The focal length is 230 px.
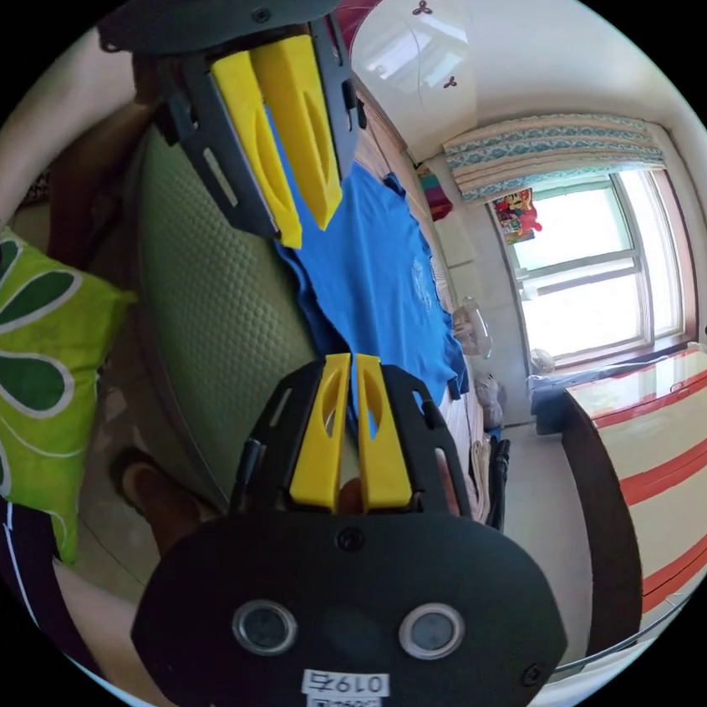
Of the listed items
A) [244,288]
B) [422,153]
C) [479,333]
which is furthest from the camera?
[422,153]

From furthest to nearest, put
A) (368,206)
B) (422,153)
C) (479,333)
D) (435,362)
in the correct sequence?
(422,153), (479,333), (435,362), (368,206)

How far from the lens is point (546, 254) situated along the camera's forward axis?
7.724 ft

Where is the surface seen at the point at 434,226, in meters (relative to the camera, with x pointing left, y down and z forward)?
(-0.952, -1.507, 2.455)

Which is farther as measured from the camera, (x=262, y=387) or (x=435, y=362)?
(x=435, y=362)

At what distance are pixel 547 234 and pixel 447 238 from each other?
4.859 ft

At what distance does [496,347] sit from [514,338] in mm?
258

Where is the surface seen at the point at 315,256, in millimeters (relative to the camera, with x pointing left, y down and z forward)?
(57, -145, 333)

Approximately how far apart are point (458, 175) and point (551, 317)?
219.9 cm

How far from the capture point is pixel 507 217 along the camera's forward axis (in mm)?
2328

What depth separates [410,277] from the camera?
27.98 inches

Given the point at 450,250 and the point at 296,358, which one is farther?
the point at 450,250

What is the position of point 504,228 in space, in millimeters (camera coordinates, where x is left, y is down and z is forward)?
(-1924, -1602, 2394)

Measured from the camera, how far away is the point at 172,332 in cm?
26.3

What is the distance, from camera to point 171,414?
2.322ft

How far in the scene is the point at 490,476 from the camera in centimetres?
104.5

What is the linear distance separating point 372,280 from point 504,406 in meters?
3.118

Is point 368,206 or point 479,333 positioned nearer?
point 368,206

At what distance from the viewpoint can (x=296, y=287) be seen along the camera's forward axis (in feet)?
1.005

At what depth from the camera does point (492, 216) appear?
7.514 feet

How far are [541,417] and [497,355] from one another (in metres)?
0.976

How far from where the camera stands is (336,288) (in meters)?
0.361

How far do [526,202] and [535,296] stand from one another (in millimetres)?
1228
